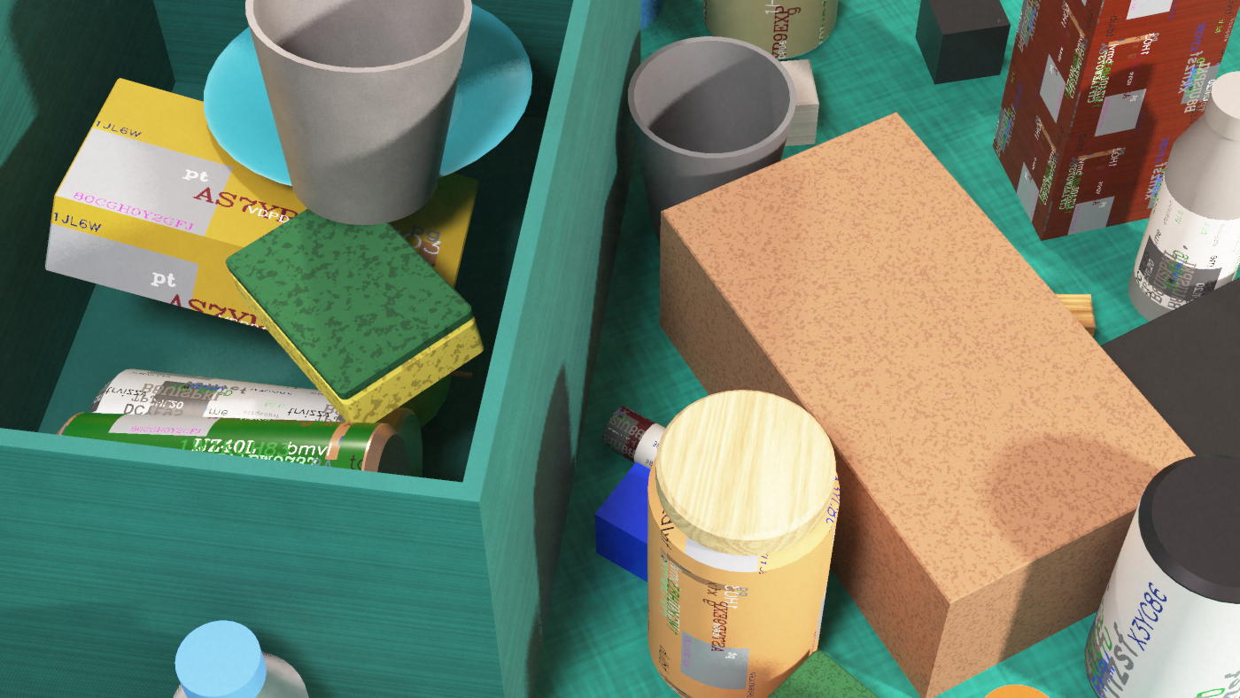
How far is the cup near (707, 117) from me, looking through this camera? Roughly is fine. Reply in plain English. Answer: Maybe 965mm.
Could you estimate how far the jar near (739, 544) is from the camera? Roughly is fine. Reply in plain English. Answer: The depth is 707mm.
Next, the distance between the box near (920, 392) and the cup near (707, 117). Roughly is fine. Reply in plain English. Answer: It comes to 221mm.
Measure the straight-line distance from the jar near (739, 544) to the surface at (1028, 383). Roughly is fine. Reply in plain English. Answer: I get 176mm.
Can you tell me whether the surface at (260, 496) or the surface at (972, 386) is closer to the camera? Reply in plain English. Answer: the surface at (260, 496)
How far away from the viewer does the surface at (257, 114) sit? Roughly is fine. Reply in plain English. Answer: It's about 866mm away.
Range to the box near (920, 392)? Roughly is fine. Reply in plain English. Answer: 811mm from the camera.
